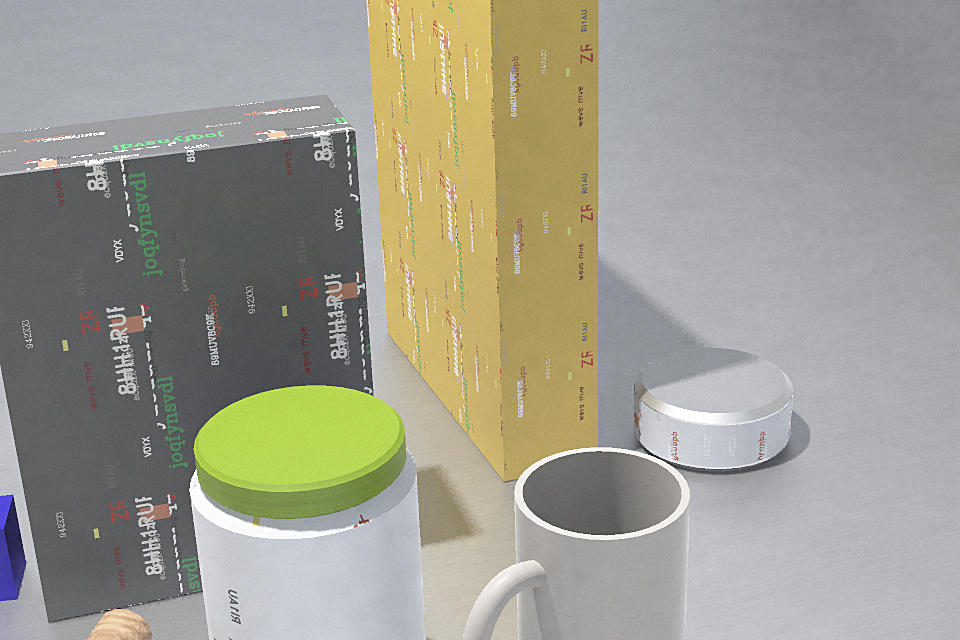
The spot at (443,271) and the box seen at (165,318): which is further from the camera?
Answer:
The spot at (443,271) is further away.
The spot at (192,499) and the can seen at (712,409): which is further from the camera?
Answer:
The can seen at (712,409) is further away.
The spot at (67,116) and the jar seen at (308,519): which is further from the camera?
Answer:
The spot at (67,116) is further away.
